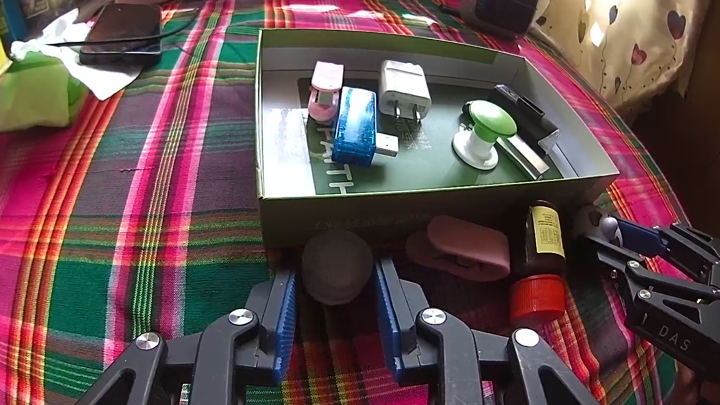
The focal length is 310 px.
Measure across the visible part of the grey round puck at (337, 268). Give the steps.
Actual size ≈ 3.1 cm
Edges: (337, 228), (337, 305)
Apparent size = 305 - 228 = 77 px
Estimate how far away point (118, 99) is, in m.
0.188
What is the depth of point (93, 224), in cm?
12.5
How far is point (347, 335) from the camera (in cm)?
11.3
